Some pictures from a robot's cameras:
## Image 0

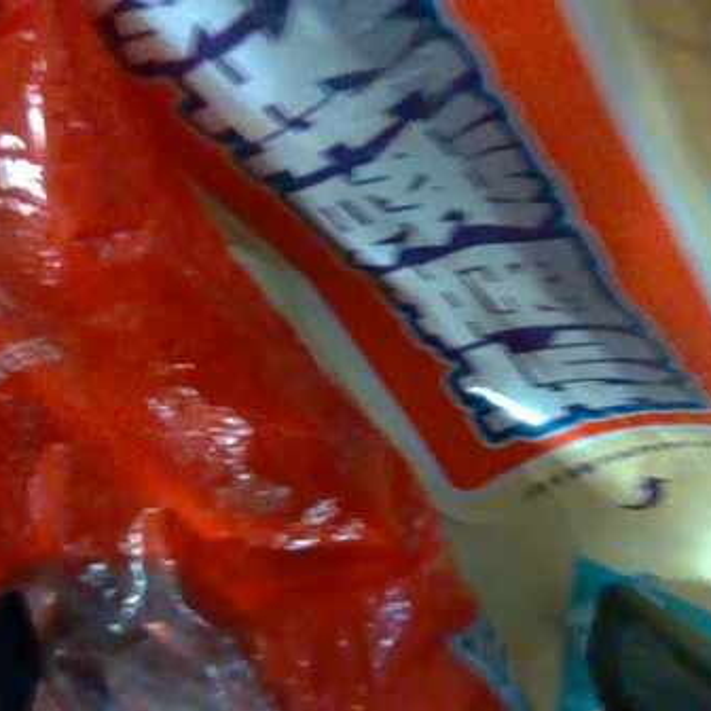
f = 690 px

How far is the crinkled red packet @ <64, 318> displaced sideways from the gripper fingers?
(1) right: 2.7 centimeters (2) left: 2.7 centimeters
(2)
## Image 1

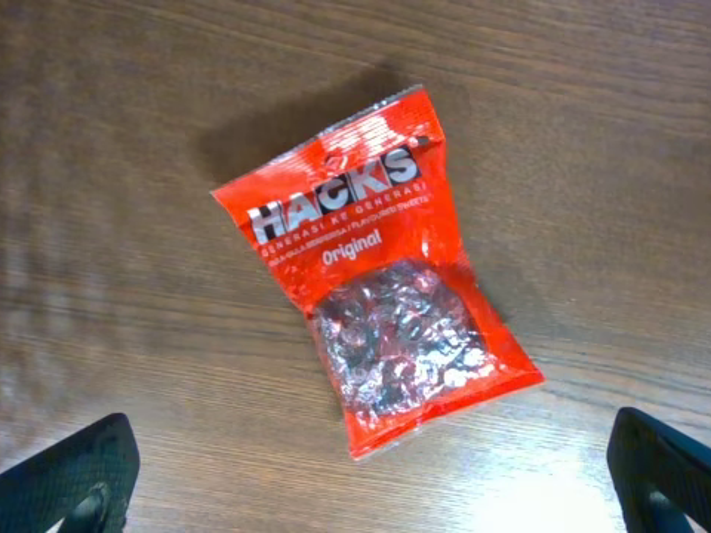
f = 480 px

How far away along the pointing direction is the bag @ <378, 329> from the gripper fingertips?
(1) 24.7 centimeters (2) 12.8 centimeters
(2)
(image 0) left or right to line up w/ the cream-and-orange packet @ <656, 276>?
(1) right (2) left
(1)
